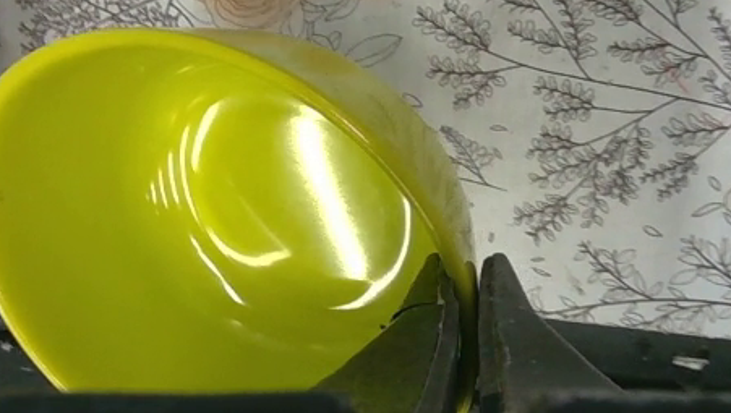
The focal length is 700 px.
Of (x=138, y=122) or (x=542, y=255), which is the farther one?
(x=542, y=255)

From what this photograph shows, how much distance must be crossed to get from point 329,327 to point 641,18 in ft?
0.414

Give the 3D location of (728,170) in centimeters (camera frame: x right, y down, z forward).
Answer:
(10.9, -1.1, 19.7)

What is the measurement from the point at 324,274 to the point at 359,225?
0.018 metres

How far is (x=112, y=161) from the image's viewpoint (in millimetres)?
175

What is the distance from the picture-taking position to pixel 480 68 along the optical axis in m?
0.216

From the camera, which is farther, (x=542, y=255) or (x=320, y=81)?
(x=542, y=255)

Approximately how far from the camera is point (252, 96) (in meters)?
0.172

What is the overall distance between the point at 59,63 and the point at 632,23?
0.495 ft

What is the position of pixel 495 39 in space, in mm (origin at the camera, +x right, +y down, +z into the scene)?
(40, -52, 212)

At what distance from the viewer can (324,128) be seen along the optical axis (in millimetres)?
170

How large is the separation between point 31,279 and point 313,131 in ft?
0.236

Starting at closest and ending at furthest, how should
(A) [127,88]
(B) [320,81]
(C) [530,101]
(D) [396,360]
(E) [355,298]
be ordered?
1. (D) [396,360]
2. (B) [320,81]
3. (A) [127,88]
4. (E) [355,298]
5. (C) [530,101]

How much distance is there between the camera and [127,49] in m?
0.134

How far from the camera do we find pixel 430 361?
0.292ft

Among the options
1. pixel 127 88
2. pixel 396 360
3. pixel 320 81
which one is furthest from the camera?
pixel 127 88

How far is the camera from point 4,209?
0.163 metres

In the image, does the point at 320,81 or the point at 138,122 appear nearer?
the point at 320,81

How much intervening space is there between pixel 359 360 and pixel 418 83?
145mm

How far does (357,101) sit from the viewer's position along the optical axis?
124mm

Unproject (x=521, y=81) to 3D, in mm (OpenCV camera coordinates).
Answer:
(48, -39, 212)

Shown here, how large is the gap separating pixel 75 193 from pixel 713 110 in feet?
0.567

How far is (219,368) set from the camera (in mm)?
192
